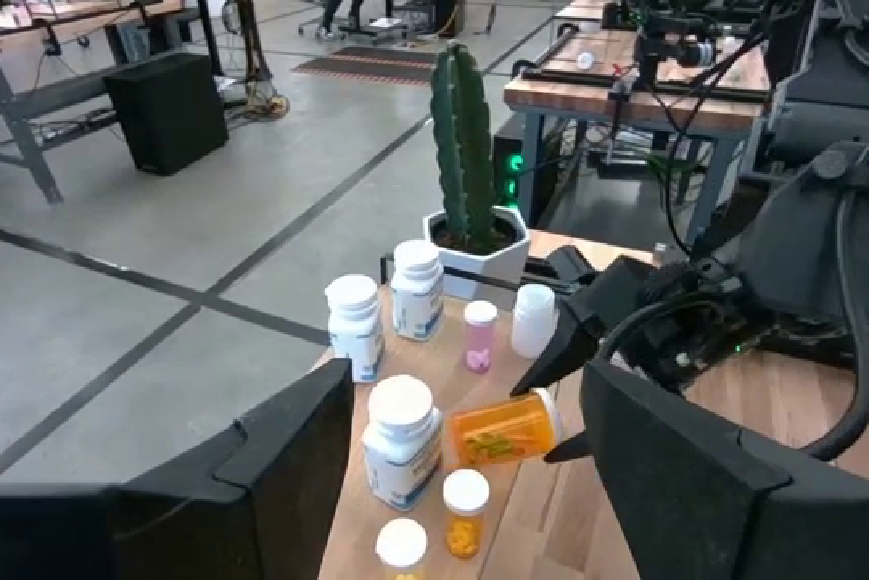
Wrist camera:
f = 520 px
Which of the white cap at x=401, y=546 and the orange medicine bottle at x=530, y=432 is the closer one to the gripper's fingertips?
white cap
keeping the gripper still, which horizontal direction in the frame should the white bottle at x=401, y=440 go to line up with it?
right
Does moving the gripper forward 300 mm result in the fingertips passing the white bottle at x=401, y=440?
yes
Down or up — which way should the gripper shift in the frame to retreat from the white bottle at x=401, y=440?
up
